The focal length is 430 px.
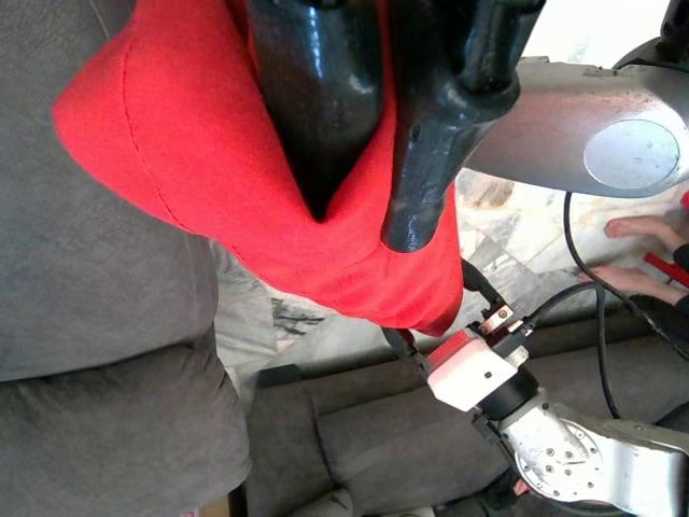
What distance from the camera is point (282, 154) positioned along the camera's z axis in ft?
0.215

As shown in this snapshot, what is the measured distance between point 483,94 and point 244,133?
1.37 inches

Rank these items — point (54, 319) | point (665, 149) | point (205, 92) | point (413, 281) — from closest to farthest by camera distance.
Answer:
1. point (205, 92)
2. point (413, 281)
3. point (665, 149)
4. point (54, 319)

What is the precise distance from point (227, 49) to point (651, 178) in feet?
0.993

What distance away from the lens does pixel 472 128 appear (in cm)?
6.1

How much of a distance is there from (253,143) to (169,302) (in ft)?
1.772

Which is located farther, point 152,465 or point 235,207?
point 152,465

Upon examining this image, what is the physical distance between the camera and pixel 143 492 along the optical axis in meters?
0.584

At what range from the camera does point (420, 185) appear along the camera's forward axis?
2.71 inches

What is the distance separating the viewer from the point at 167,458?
1.896ft

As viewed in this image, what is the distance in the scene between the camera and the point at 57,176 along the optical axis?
39.6cm

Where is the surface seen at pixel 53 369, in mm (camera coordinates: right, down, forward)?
(-382, 146, 554)

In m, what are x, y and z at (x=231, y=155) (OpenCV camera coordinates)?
(-0.017, -0.015, 0.064)

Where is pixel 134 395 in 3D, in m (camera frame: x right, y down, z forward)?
(-0.284, 0.184, 0.567)

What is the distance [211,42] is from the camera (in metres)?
0.063

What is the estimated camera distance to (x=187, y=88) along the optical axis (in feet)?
0.208

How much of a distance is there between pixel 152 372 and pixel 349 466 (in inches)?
30.22

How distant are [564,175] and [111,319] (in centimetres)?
51.5

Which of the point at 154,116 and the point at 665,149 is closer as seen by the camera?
the point at 154,116

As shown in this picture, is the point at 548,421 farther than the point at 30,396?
No

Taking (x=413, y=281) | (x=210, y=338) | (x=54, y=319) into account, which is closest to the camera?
(x=413, y=281)

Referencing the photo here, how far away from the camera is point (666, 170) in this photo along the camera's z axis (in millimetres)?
270

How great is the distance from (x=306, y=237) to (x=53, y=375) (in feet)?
2.132
